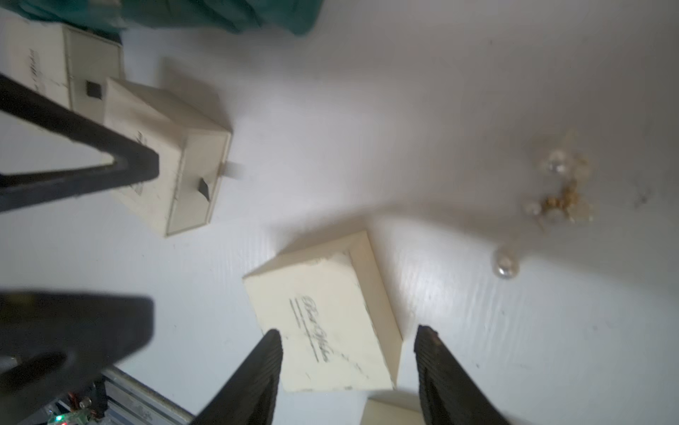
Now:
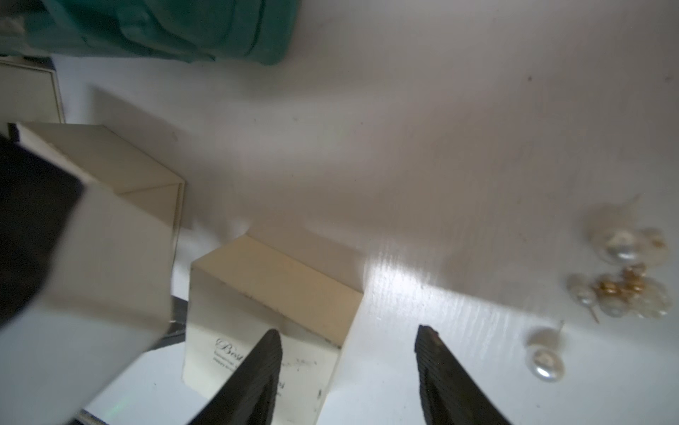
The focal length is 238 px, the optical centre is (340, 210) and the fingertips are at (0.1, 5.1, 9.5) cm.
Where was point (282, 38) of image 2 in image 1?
[311, 12]
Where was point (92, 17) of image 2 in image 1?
out of view
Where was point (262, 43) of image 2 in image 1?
[299, 11]
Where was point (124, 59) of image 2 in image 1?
[187, 30]
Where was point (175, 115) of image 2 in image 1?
[221, 78]
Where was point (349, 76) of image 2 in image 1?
[358, 45]
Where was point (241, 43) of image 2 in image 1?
[284, 9]
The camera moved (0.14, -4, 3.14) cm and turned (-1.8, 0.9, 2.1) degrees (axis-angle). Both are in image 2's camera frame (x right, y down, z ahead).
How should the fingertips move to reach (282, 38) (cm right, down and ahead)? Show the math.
Match in image 1: (311, 12)
Lens distortion: small, but non-square pixels can throw off triangulation
Depth ≈ 9.7 cm
Right of the camera ≈ -2.4 cm
Down from the camera ≈ -6.5 cm
From the fingertips = (right, down, depth) - fingertips = (-2.4, -6.5, 9.7) - (0.1, 5.1, 9.5) = (-2.5, -11.6, 0.2) cm
If I closed now, would that point be between the fingertips? no
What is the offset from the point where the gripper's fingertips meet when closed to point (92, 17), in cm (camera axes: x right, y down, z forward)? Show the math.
Match in image 1: out of view, so can't triangulate
Depth ≈ 8.1 cm
Right of the camera ≈ -8.5 cm
Down from the camera ≈ -6.1 cm
From the fingertips = (right, down, depth) - fingertips = (-8.5, -6.1, 8.1) - (0.1, 5.1, 9.5) = (-8.6, -11.2, -1.4) cm
If I closed now, would that point be between the fingertips? no
